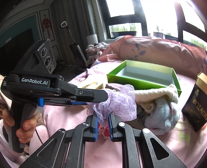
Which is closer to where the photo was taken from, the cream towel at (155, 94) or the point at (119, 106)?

The point at (119, 106).

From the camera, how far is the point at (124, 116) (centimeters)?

12.1 cm.

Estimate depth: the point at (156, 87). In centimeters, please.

19.8 cm.

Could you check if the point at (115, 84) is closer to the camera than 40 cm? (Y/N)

Y.

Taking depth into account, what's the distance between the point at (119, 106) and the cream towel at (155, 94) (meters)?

0.099 m.

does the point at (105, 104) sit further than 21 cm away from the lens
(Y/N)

N.

